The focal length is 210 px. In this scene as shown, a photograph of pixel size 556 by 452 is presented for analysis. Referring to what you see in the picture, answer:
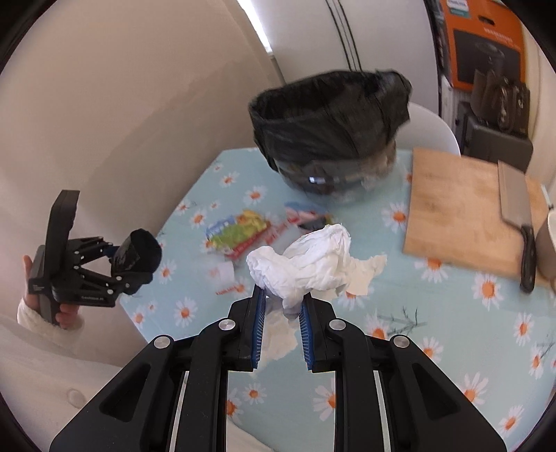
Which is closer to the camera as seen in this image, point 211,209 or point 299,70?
point 211,209

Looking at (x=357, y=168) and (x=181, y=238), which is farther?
(x=181, y=238)

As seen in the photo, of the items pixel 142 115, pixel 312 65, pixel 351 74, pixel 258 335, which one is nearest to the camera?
pixel 258 335

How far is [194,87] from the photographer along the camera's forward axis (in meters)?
0.575

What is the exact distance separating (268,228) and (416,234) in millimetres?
262

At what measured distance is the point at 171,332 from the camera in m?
0.348

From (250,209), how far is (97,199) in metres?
0.422

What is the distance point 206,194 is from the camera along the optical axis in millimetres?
565

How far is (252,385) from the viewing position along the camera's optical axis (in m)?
0.248

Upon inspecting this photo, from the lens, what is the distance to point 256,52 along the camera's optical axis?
2.807ft

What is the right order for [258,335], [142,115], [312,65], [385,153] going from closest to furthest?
[258,335]
[385,153]
[142,115]
[312,65]

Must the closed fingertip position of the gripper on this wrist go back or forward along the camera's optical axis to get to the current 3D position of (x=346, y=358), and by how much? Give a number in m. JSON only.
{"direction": "back", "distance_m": 0.072}

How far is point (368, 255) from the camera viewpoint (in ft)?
0.988

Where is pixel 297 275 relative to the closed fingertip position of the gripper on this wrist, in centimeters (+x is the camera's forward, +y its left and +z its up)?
(-1.6, -1.0, 1.3)

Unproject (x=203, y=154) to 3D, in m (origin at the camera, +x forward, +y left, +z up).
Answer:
(0.678, 0.253, 0.267)

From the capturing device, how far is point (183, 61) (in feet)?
1.655

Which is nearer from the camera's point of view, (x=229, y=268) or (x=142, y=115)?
(x=229, y=268)

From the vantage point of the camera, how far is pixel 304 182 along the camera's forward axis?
0.339m

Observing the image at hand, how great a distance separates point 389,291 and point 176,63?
83.9 centimetres

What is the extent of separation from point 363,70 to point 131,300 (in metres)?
1.503

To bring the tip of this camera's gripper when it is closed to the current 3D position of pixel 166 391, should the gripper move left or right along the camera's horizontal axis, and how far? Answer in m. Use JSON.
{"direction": "left", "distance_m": 0.035}

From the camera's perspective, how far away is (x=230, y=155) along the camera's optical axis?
65.3 cm

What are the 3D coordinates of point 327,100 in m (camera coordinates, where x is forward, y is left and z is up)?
(0.397, -0.111, 0.286)

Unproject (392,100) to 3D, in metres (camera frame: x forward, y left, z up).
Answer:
(0.208, -0.148, 0.168)

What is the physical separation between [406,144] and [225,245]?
46.3cm

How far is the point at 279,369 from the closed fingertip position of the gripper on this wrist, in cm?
19.7

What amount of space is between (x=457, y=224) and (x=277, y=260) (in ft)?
1.014
